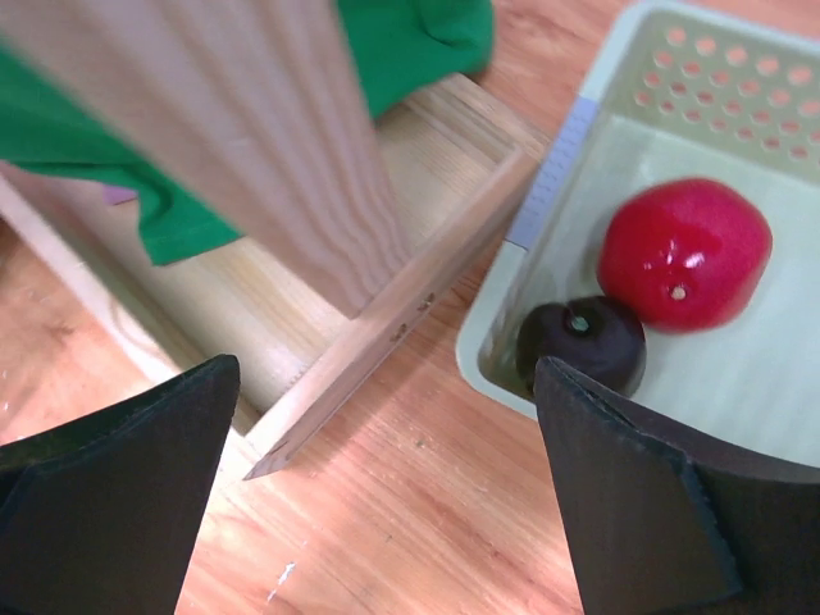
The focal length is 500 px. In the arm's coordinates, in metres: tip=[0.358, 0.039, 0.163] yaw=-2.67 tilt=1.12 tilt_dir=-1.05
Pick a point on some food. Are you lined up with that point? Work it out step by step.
Food: pixel (687, 244)
Where the gripper would land if lowered straight down: (416, 400)
Offset right in the picture ~ 0.128 m
Offset up in the picture ~ 0.065 m
Picture right, in the arm's axes = (cos(yaw), sin(yaw)) = (cos(-2.67), sin(-2.67)) = (-0.891, -0.454)
Picture up, in the arm's axes = (-sin(yaw), cos(yaw)) = (0.454, -0.891)
Move = offset right * picture right + offset up * picture up = 0.128 * (-0.891, -0.454) + 0.065 * (0.454, -0.891) = (-0.085, -0.116) m
Target = tip + move = (0.358, 0.039) + (-0.085, -0.116) = (0.273, -0.077) m
Length of the move = sqrt((-0.085)**2 + (-0.116)**2) = 0.144 m
Lined up (within 0.02 m)? 0.144 >= 0.02, so no
